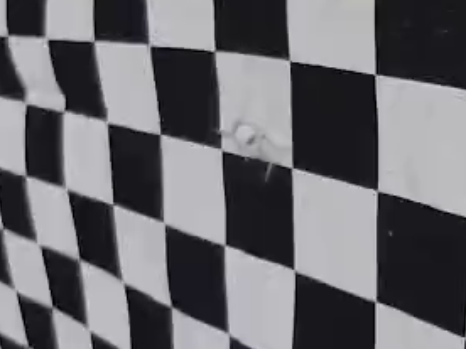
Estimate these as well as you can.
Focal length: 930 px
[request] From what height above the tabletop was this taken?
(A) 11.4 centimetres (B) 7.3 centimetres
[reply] A
